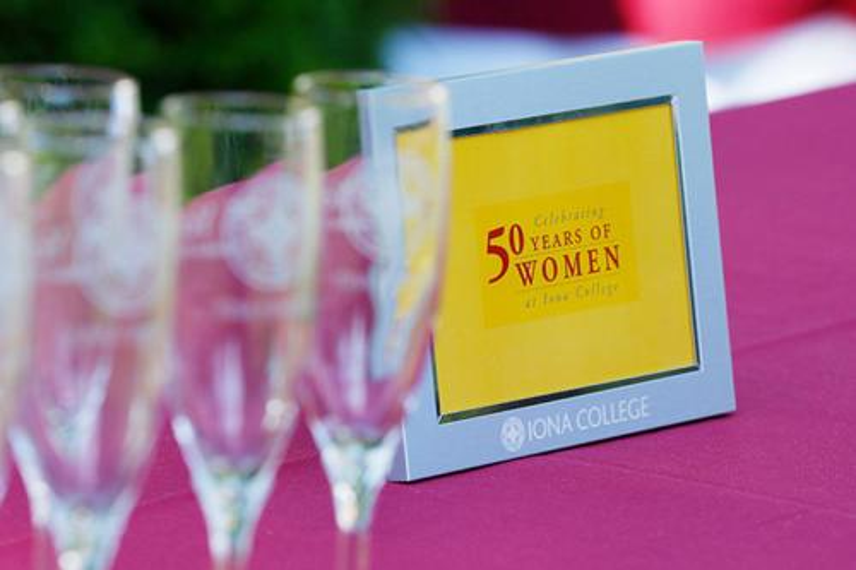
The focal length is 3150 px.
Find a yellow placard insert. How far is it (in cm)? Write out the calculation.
Location: (565, 261)
Endpoints: (500, 404), (630, 110)
Size in pixels = sqrt((630 - 500)**2 + (404 - 110)**2) = 321 px
True size ~ 11.8 cm
Distance = focal length * true size / size in pixels = 3150 * 11.8 / 321 = 115.8 cm
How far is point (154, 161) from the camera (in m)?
0.803
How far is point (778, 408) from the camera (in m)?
1.200
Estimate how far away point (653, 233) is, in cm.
118.1
